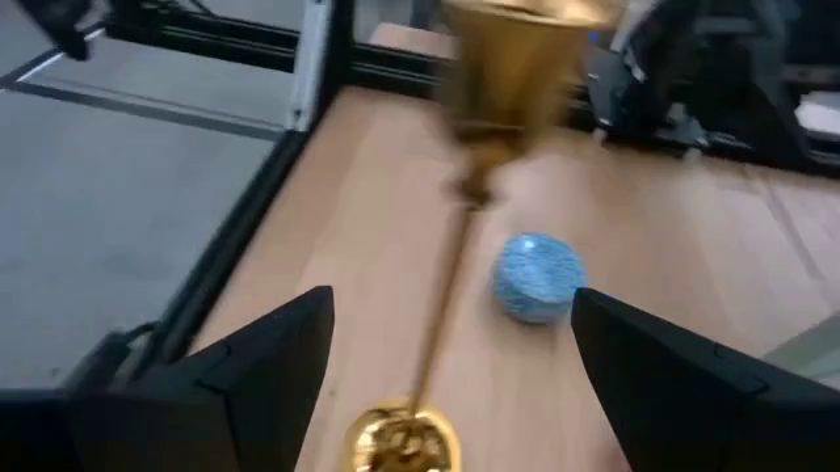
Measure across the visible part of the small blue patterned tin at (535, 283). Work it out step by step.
Actual size ≈ 6.4 cm
Opposite edges: (517, 319), (557, 240)
Apparent size = √((557 − 517)² + (319 − 240)²) = 89 px
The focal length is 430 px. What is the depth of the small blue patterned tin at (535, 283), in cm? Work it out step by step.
Distance from the camera = focal length × actual size / apparent size = 430 × 6.4 / 89 = 30.9 cm
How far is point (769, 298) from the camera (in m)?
0.354
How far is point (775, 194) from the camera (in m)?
0.455
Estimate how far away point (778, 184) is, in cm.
46.9
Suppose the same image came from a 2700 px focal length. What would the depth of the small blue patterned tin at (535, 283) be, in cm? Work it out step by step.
Distance from the camera = focal length × actual size / apparent size = 2700 × 6.4 / 89 = 194.2 cm
